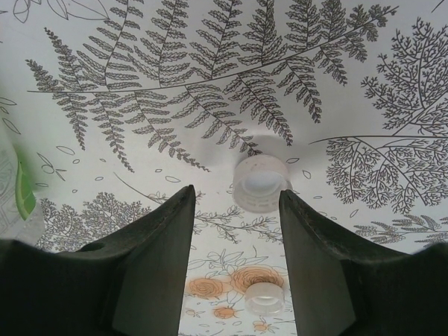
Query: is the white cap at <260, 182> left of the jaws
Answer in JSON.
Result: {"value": false}
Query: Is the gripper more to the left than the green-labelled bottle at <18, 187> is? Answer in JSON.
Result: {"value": false}
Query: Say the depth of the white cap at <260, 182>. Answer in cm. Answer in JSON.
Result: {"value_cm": 15.5}
